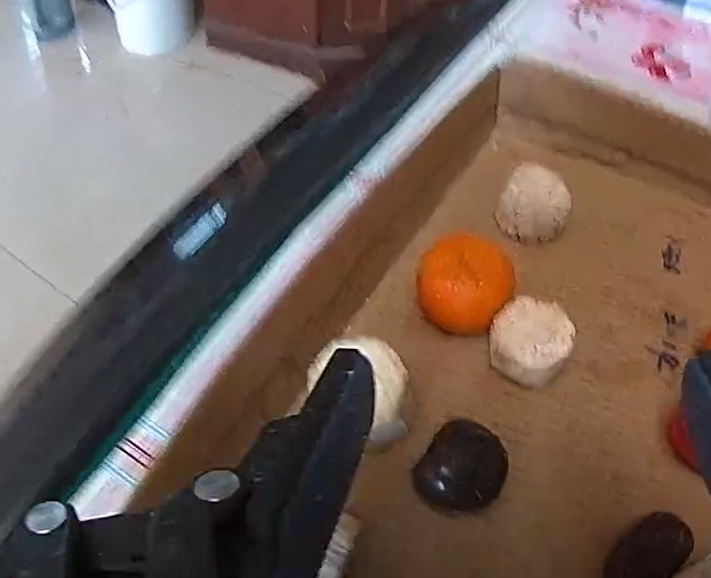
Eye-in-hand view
The distance between the lens and the dark date at (459, 467) is sixteen centimetres.
As far as I can tell, the shallow cardboard tray at (696, 138) is twenty-four centimetres from the camera.
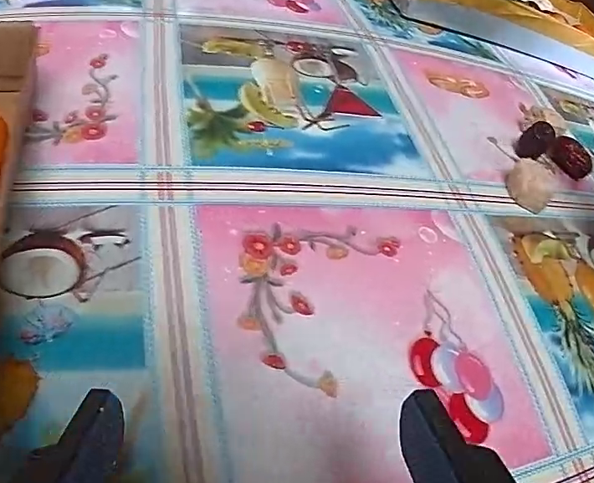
The distance between the lens and the patterned tablecloth at (325, 285) is nineteen centimetres.
As far as I can tell, the dark date at (535, 138) is twenty-nine centimetres from the camera.
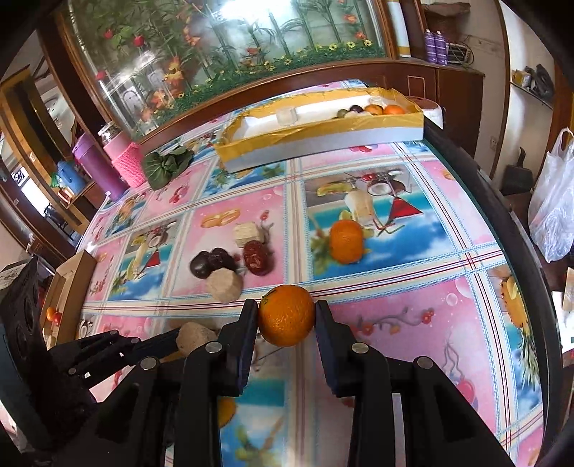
The distance between the lens and the red date at (255, 258) is eighteen centimetres.
As far as I can tell, the round orange citrus at (286, 315) is eleven centimetres from the camera.
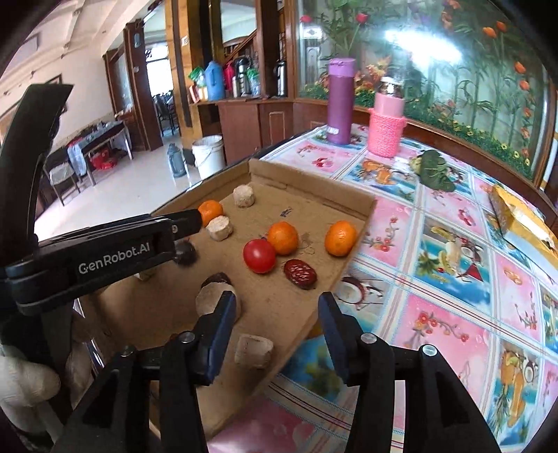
The distance between the lens and the red date at (300, 274) is eighteen centimetres.
As far as I can tell, the cut pale cake at (254, 350) is thirteen centimetres from the camera.
